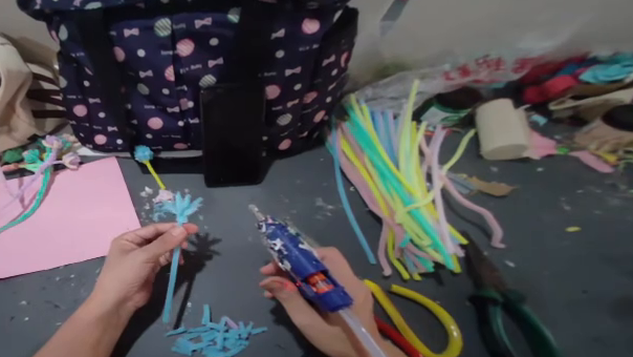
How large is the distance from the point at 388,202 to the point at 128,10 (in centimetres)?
39.6

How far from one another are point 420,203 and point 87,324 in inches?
15.75

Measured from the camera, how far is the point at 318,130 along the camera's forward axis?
56.1 cm

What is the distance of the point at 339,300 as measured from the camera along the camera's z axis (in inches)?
9.46

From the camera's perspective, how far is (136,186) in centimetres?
42.6

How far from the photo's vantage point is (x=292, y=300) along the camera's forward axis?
0.27 metres

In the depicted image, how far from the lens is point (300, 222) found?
448 mm

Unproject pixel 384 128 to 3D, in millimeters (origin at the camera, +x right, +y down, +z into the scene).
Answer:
(84, -91, 587)

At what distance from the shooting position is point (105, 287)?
24.4cm

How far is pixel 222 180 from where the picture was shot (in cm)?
45.0

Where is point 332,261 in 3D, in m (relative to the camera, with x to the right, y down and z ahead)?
(0.013, 0.086, 0.278)

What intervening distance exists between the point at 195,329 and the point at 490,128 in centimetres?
54.3

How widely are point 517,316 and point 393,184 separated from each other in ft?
0.70

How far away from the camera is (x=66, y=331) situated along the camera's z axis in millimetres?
213

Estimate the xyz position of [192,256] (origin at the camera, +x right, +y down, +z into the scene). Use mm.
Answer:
(-138, 122, 373)

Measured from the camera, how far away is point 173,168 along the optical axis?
465 millimetres

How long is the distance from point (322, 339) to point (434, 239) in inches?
8.19

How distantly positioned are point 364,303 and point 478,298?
0.674 ft
